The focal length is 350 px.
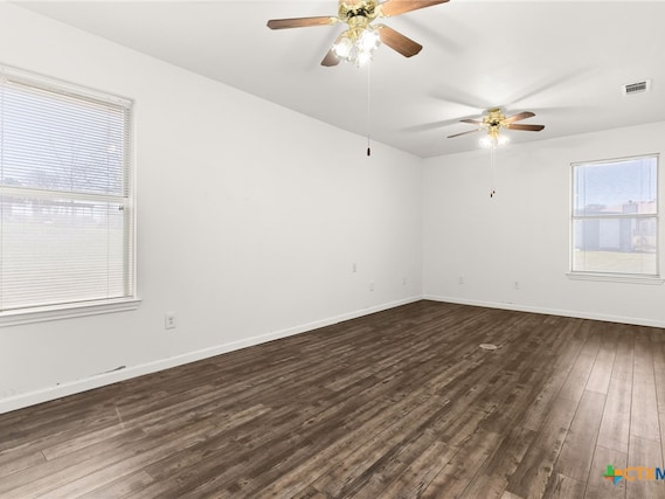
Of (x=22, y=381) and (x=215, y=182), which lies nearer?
(x=22, y=381)

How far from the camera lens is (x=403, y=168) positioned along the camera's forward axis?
6.25 meters

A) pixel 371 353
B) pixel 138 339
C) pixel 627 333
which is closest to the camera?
pixel 138 339

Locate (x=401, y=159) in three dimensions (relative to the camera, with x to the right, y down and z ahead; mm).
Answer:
(1229, -1606, 6195)

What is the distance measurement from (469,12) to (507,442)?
2.77 meters

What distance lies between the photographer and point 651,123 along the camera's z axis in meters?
4.70

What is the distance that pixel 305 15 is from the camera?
2.48 metres

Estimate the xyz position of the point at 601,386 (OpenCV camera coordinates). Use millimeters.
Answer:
(2185, 1111, 2843)

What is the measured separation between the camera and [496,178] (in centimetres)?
598

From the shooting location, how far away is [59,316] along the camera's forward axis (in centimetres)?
253

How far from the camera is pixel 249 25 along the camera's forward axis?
2.56m

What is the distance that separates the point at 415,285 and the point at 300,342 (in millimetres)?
3376

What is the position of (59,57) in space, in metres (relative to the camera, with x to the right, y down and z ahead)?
(-2.00, -1.40, 2.51)

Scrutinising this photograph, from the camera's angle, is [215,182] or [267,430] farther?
[215,182]

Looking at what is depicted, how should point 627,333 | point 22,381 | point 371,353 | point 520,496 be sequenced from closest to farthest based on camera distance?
1. point 520,496
2. point 22,381
3. point 371,353
4. point 627,333

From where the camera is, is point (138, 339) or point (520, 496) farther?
point (138, 339)

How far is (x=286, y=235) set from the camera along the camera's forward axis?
13.7 feet

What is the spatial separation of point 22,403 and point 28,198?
4.71ft

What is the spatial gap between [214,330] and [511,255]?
489cm

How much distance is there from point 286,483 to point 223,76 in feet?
11.0

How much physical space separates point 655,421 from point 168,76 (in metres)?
4.54

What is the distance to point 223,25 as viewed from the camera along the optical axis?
256 cm

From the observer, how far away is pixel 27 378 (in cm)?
240
